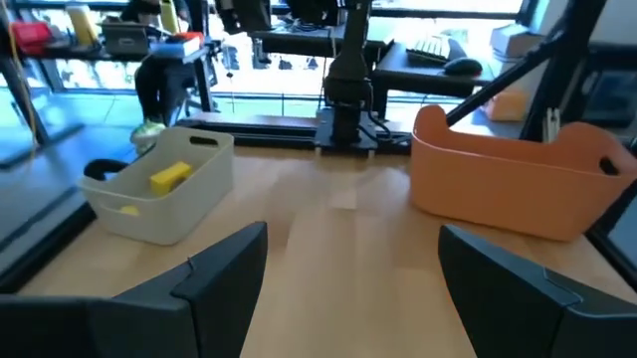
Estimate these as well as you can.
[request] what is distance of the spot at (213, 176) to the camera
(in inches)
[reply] The depth is 19.0 in.
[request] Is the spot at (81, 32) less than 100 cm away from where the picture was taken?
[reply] No.
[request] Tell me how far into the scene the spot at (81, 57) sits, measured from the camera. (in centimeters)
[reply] About 182.4 cm from the camera.
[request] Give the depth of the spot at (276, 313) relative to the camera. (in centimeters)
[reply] That's 34.9 cm.
